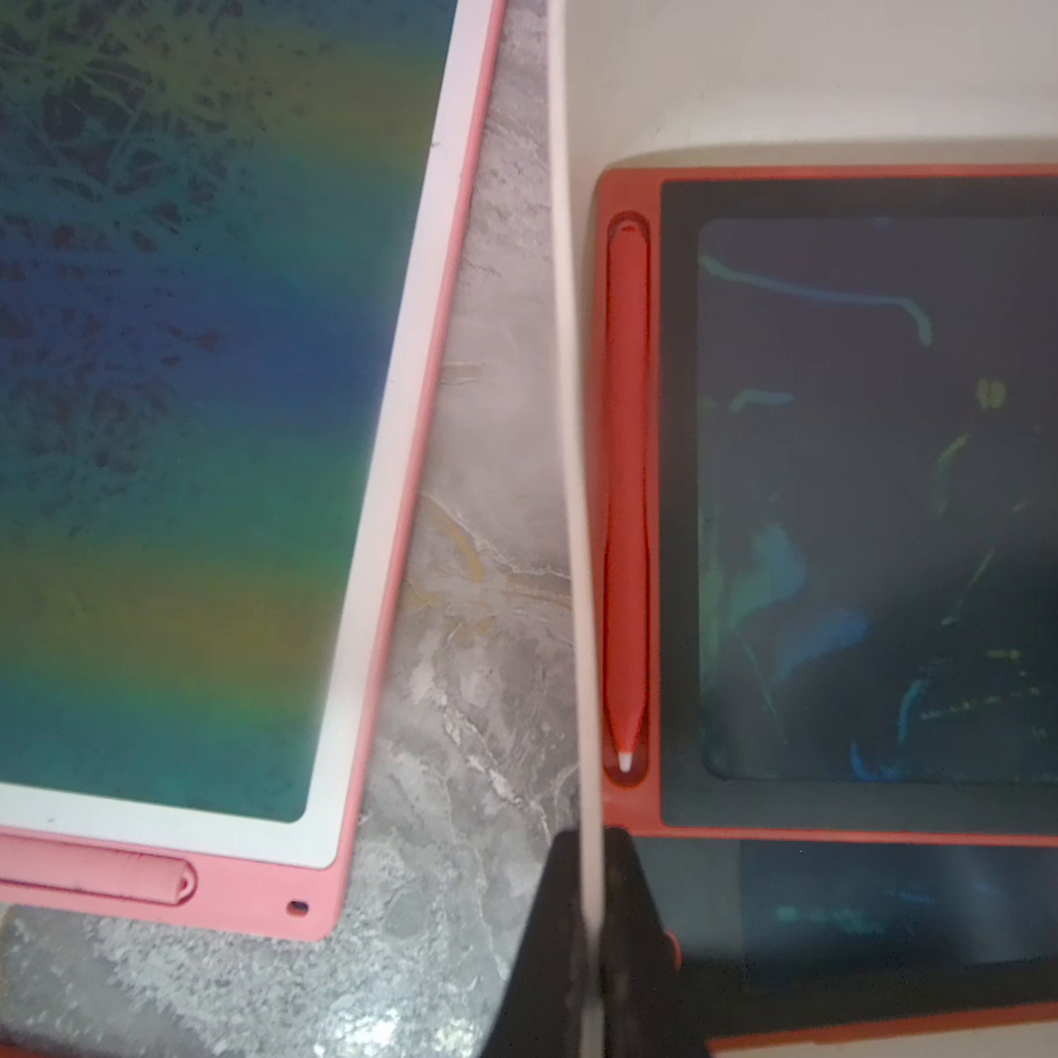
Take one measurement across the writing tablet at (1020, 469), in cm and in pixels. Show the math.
Physical span ≈ 14.8 cm
Opposite edges: (1020, 172), (1020, 839)
Apparent span = 839 − 172 = 667 px
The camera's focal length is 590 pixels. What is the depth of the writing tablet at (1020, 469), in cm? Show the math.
Depth = focal length × physical span ÷ apparent span = 590 × 14.8 ÷ 667 = 13.1 cm
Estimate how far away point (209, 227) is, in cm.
15.0
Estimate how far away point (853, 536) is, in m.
0.14
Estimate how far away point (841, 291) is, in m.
0.14
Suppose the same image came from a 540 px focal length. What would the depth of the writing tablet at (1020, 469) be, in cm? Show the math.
Depth = focal length × physical span ÷ apparent span = 540 × 14.8 ÷ 667 = 12.0 cm
